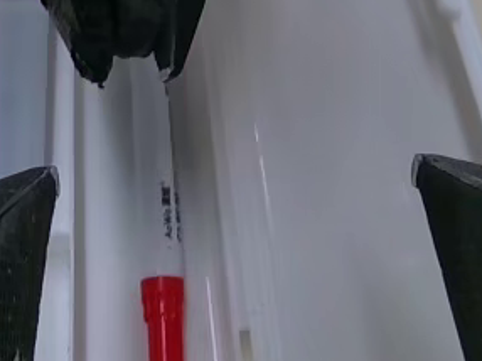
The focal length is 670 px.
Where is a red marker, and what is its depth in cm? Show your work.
Position in the image: (159, 208)
Edge pixels: (136, 226), (178, 224)
Size in pixels = sqrt((178 - 136)^2 + (226 - 224)^2) = 42 px
True size ≈ 1.4 cm
Depth = focal length * true size / size in pixels = 670 * 1.4 / 42 = 22.3 cm
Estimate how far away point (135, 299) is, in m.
0.21
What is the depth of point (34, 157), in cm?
21.6
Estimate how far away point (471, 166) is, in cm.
9.7
